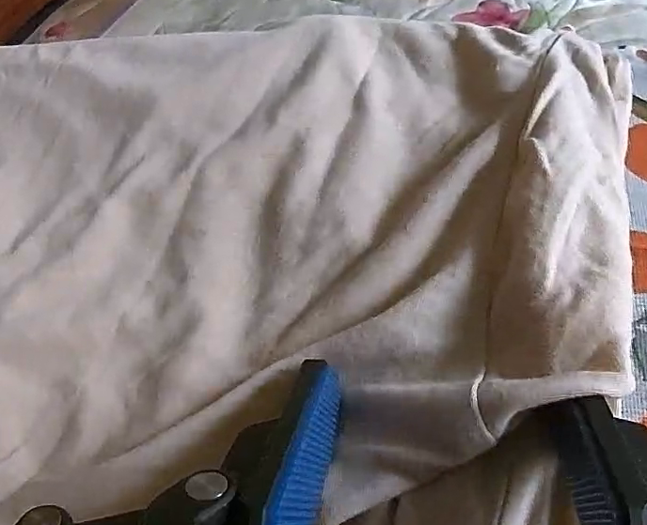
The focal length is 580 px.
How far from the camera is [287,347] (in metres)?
0.145

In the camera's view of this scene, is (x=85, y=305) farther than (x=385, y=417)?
Yes

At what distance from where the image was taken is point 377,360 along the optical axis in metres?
0.129

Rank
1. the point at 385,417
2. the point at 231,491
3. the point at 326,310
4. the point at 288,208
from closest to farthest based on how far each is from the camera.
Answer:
the point at 231,491
the point at 385,417
the point at 326,310
the point at 288,208

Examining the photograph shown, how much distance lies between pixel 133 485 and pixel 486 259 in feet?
0.346

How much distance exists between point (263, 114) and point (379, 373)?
10.6cm

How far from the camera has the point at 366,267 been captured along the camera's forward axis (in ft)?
0.499

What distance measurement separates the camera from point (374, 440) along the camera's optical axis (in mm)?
119

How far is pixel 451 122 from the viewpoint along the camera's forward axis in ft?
0.580

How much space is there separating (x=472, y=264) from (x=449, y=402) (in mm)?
42

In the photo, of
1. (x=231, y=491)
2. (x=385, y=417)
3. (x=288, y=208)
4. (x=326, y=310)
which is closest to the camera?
(x=231, y=491)

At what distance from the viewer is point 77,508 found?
13.3 cm

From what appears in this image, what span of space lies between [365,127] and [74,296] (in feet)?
0.350

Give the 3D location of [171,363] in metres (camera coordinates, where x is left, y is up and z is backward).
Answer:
(0.041, -0.027, -0.152)

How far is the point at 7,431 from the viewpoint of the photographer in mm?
149

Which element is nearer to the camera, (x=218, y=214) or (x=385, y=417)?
(x=385, y=417)

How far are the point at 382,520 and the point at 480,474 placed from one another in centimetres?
2.4

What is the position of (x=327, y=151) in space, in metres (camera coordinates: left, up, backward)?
(-0.001, 0.034, -0.180)

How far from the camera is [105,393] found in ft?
0.502

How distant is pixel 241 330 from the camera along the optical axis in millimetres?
154

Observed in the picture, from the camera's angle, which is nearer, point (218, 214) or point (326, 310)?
point (326, 310)

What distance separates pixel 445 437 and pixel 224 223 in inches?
3.75

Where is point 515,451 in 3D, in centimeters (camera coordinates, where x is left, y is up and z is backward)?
(-3.7, -3.9, -10.9)
